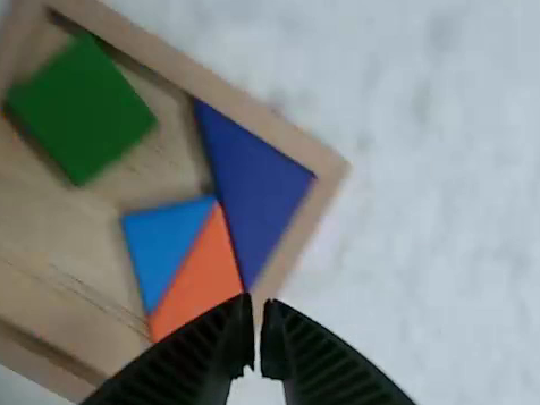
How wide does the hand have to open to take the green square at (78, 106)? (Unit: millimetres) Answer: 34 mm
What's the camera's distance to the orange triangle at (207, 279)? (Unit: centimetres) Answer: 17.8 cm
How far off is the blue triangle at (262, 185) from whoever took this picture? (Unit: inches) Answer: 6.9 in
